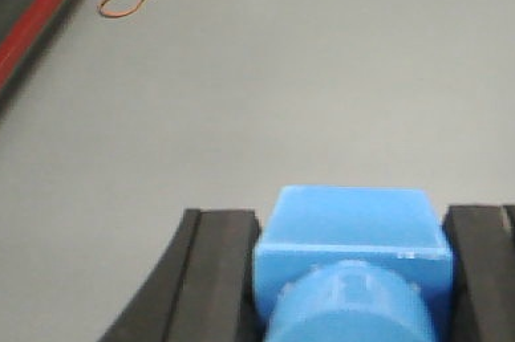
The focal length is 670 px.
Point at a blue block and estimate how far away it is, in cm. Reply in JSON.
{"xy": [349, 239], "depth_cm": 10.7}
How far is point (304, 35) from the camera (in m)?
1.852
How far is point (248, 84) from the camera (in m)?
1.708
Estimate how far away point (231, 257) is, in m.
0.103
